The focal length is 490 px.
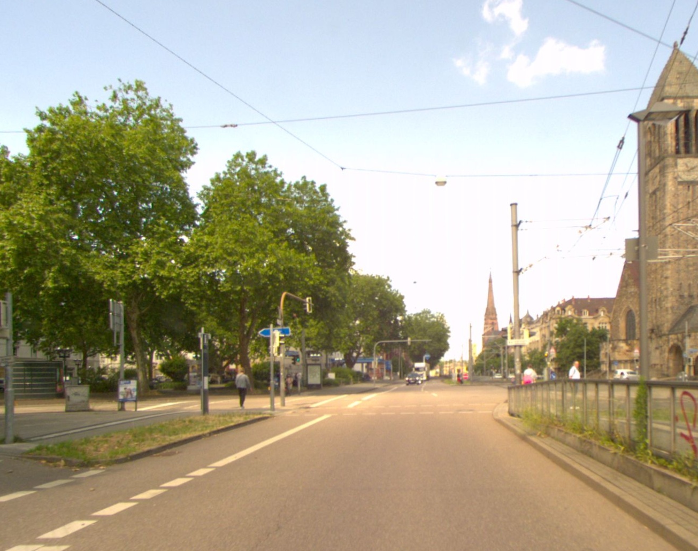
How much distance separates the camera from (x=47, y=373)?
1464 inches

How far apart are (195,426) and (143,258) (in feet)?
74.8

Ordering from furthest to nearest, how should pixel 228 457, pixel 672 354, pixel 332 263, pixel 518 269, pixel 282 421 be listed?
pixel 672 354
pixel 332 263
pixel 518 269
pixel 282 421
pixel 228 457

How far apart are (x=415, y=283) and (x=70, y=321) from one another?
27618mm

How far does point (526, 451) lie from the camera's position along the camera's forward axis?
8838 mm

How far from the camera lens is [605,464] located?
5917 mm

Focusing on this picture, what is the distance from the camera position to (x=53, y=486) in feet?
25.8

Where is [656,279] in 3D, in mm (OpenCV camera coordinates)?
(46781, 150, 69323)

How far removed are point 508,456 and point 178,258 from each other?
102 feet

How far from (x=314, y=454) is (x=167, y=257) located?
2816 cm

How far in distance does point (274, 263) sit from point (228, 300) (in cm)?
1030

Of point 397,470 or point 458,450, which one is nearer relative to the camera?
point 397,470

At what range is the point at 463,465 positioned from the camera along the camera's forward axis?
309 inches

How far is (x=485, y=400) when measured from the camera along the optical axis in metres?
23.2

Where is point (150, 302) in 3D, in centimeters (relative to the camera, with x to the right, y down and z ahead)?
(-1599, 260, 4343)

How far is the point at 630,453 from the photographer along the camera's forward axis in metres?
5.42

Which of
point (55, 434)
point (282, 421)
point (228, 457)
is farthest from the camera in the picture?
point (282, 421)

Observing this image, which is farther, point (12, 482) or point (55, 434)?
point (55, 434)

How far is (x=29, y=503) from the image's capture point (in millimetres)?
6811

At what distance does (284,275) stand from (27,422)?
1817 cm

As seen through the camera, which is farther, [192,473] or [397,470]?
[192,473]

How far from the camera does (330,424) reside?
49.2 feet

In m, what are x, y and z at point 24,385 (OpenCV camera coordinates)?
(-22.17, 7.96, 36.59)
